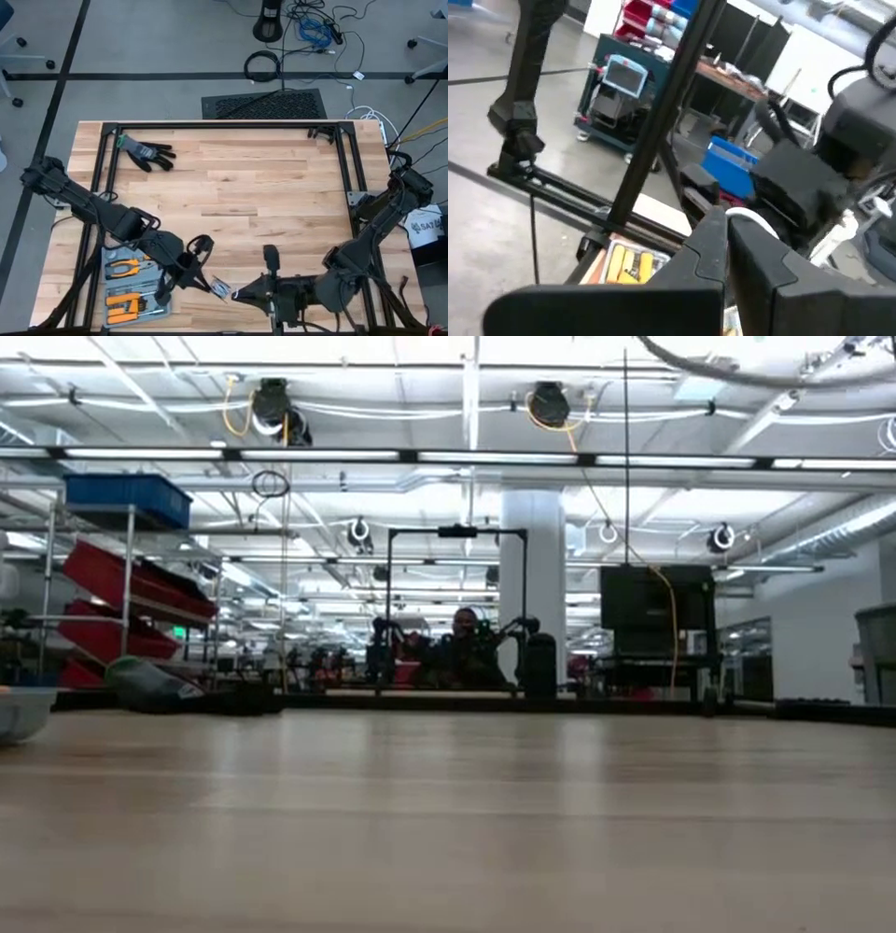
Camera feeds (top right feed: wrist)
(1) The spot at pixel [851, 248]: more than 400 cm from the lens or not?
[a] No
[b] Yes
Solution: a
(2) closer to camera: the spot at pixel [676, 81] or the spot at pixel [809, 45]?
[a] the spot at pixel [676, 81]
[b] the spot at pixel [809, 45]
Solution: a
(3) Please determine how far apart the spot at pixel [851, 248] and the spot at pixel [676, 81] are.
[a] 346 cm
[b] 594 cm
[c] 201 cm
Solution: c
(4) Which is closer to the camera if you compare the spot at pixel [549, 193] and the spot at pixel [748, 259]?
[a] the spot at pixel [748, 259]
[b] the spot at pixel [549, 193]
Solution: a
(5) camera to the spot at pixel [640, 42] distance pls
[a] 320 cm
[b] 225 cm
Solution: b
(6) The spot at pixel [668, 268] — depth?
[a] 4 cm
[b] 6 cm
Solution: b
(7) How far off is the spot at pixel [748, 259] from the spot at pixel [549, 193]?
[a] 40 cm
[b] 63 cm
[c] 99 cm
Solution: b
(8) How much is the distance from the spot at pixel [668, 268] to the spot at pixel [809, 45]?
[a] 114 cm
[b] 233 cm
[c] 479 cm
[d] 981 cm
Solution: c
